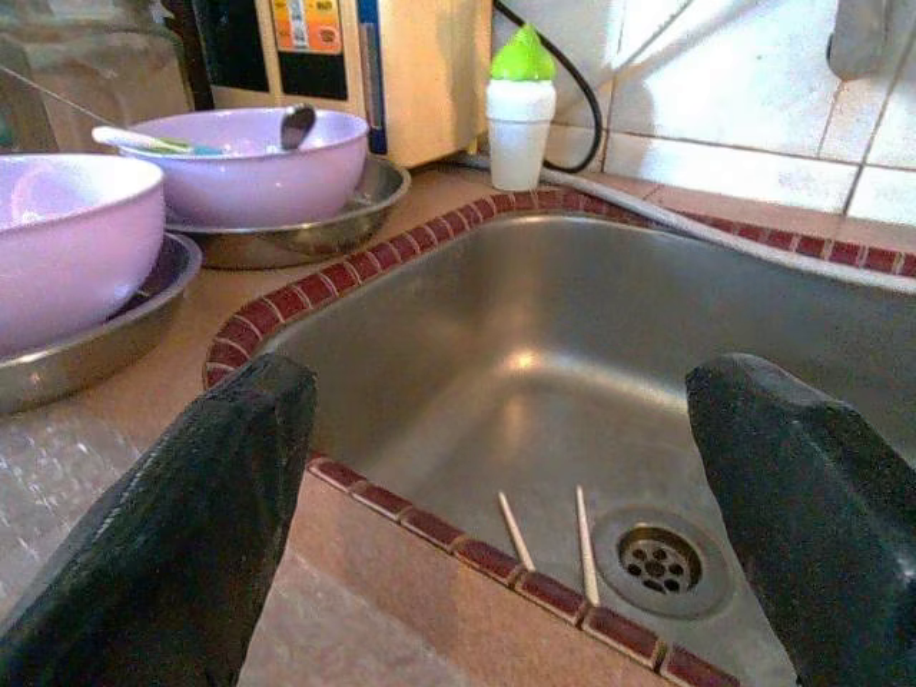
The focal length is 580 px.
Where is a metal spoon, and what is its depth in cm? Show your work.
Pixel: (296, 122)
Endpoints: (298, 105), (298, 146)
Size in pixels = 146 - 105 = 41 px
Real size ~ 2.0 cm
Distance = focal length * real size / size in pixels = 580 * 2.0 / 41 = 28.3 cm
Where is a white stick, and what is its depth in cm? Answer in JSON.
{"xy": [504, 501], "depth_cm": 38.6}
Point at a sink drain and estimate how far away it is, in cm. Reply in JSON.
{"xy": [660, 561], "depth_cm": 35.5}
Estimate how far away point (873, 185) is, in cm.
40.9
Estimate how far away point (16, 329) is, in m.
0.21
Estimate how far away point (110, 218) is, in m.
0.21
